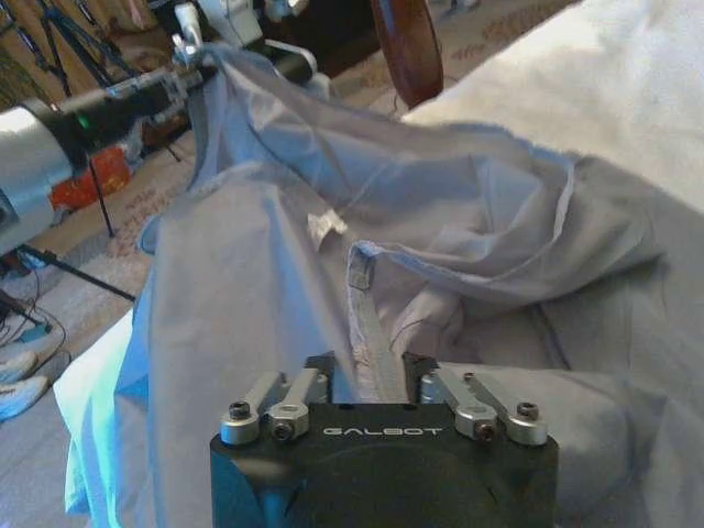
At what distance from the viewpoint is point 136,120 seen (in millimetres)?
384

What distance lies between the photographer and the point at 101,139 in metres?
0.371

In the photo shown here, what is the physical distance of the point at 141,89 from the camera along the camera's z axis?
0.383 m

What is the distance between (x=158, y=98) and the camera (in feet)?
1.289

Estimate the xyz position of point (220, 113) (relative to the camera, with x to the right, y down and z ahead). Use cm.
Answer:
(-11.9, -14.5, 40.5)

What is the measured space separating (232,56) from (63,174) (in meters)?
0.193

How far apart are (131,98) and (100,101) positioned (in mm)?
25

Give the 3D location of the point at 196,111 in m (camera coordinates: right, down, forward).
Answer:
(-0.147, -0.152, 0.419)

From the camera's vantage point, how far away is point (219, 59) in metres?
0.424

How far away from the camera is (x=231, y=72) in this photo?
0.413 meters

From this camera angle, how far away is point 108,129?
14.64 inches

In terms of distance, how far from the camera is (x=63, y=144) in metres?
0.347

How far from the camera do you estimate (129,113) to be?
1.244 ft

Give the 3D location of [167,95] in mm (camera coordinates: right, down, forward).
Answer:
(-167, -160, 398)
